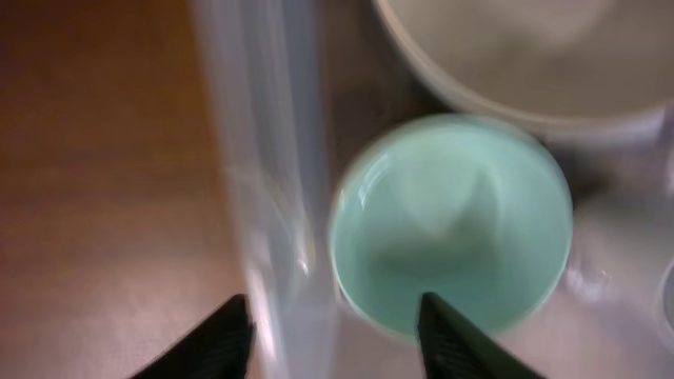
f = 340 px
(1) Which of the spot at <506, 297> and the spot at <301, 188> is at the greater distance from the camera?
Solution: the spot at <301, 188>
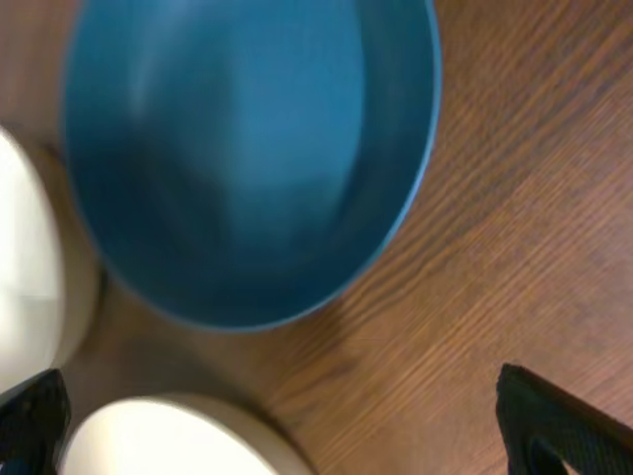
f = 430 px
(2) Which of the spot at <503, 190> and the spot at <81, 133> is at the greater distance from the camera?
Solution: the spot at <81, 133>
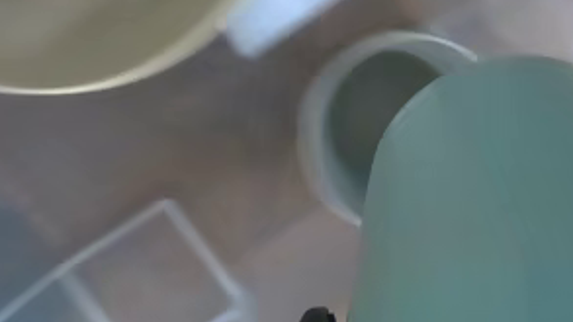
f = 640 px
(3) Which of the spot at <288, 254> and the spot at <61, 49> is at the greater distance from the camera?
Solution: the spot at <288, 254>
